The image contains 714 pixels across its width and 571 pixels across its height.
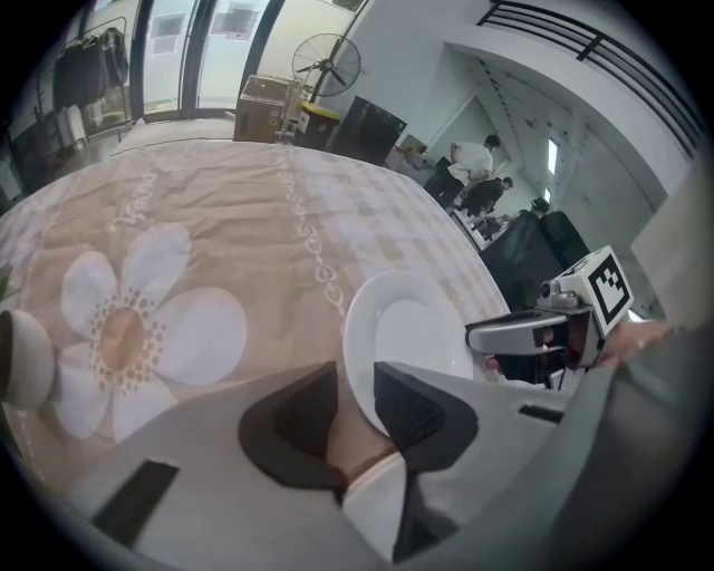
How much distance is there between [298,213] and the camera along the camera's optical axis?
0.522ft

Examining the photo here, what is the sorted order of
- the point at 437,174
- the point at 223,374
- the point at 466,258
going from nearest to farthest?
1. the point at 223,374
2. the point at 466,258
3. the point at 437,174

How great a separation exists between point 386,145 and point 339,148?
61.4 cm

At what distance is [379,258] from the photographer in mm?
180

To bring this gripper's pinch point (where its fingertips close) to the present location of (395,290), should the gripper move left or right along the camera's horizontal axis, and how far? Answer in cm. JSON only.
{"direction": "right", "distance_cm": 3.4}

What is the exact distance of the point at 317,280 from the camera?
13.3cm

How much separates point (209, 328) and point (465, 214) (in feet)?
7.236

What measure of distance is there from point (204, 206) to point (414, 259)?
0.783 feet

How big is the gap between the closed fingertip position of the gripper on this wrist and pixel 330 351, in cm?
2.4

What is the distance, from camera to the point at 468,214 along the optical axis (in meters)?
1.617

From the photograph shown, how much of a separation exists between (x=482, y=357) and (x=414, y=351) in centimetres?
12.9

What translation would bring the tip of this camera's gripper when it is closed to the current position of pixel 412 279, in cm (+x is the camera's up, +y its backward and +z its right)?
(5.5, -6.5, 5.6)

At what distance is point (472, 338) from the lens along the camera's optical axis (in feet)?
0.481

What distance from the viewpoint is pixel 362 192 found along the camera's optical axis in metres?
0.241

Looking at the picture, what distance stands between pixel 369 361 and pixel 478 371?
6.51 inches

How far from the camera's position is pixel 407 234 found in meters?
0.235

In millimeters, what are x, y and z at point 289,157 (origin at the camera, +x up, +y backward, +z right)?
(184, -208, -95)

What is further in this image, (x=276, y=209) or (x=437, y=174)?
(x=437, y=174)

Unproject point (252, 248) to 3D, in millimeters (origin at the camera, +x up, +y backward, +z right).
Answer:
(26, -120, -80)

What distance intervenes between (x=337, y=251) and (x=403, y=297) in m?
0.080

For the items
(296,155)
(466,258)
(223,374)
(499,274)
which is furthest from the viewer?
(499,274)

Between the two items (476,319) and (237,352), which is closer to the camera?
(237,352)

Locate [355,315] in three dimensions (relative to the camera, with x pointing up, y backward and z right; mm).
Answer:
(-26, -122, 1)

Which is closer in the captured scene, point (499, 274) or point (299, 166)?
point (299, 166)

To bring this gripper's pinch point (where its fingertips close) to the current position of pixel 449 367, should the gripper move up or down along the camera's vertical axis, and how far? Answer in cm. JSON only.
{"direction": "down", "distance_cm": 3.6}

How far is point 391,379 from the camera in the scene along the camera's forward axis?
0.085 meters

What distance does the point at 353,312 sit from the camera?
0.397 ft
